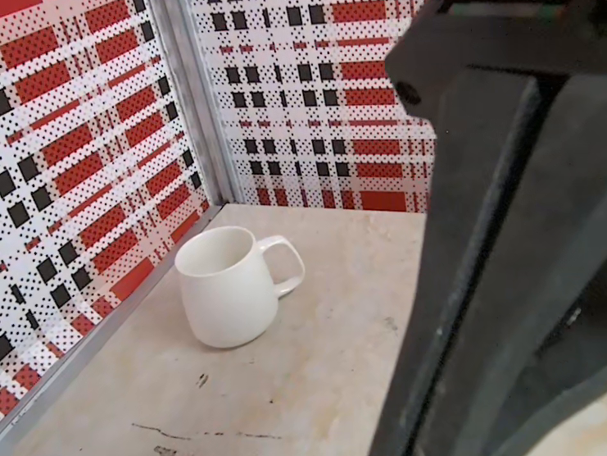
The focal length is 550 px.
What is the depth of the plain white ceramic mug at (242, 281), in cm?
53.6
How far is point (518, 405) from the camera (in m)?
0.113
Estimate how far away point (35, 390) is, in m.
0.580
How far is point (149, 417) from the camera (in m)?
0.506
